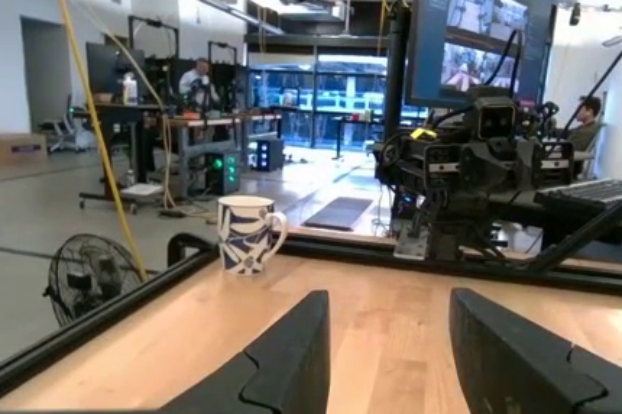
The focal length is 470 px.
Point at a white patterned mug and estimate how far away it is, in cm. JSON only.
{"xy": [250, 232], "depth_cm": 66.5}
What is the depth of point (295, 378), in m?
0.066
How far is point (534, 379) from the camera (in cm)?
6.8
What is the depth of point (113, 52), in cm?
393.2
